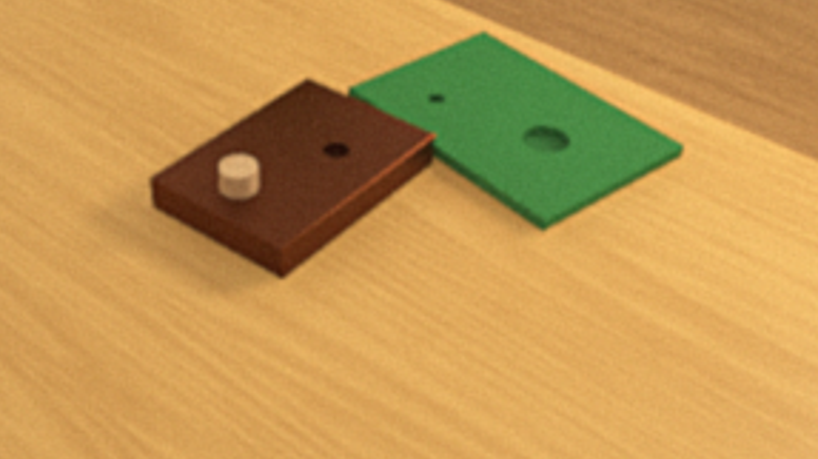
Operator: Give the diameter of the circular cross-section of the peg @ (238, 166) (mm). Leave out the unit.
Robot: 23
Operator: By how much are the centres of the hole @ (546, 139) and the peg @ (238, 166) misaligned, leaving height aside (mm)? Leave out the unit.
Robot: 208
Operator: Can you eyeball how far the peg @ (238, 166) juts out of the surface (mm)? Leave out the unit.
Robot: 15
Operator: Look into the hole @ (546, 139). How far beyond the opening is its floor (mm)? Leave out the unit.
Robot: 8
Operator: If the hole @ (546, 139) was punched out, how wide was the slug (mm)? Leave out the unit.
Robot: 31
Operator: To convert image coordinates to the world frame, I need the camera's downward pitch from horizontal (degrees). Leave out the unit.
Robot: 38
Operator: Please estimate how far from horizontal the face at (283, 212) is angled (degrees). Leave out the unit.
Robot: 0
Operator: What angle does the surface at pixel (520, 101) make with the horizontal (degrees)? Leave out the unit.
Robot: 0
